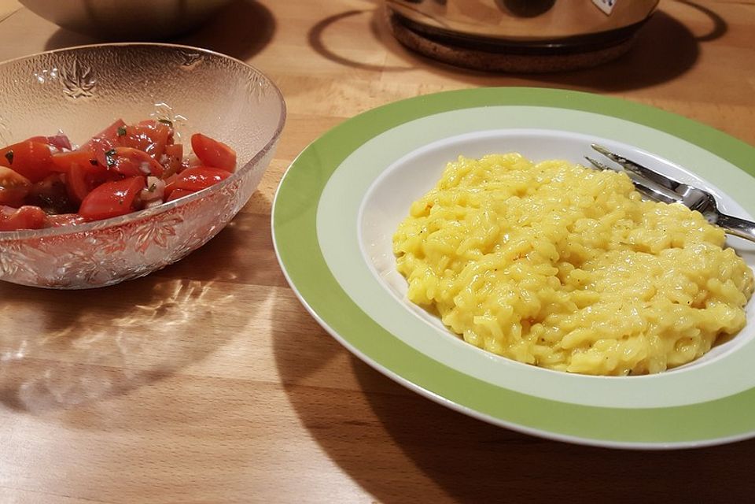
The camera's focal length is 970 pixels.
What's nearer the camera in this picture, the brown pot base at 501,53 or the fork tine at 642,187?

the fork tine

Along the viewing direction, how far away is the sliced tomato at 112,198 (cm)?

about 45.4 centimeters

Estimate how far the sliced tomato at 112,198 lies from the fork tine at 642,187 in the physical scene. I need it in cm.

about 27.2 centimeters

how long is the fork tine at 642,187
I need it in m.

about 0.054 meters

